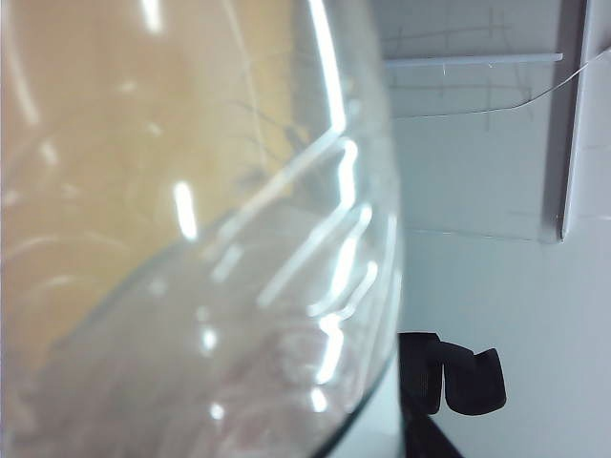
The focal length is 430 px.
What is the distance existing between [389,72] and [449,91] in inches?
8.88

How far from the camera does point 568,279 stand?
1.529 m

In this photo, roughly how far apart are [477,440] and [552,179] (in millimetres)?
1047

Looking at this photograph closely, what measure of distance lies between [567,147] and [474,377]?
33.24 inches

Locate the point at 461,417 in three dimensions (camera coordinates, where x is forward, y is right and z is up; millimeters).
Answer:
(1729, 596, -752)

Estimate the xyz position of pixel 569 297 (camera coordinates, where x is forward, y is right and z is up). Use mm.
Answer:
(1537, 910, -245)

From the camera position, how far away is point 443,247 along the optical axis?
5.395ft

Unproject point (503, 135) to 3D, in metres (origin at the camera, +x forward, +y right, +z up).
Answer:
(1.528, 0.675, 0.321)

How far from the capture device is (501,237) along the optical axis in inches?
62.31

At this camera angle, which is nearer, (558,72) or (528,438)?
(558,72)

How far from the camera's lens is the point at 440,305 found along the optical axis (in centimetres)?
168.2

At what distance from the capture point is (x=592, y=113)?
4.647 feet

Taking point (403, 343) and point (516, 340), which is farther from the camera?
point (516, 340)

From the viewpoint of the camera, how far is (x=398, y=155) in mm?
1627

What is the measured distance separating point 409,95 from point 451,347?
89.1cm

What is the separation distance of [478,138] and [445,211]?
0.282 m

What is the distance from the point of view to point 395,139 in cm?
162.0

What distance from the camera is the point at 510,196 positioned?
5.091 ft

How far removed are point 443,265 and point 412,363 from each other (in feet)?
1.826

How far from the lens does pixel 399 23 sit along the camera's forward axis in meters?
1.552

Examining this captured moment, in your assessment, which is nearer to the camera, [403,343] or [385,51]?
[403,343]
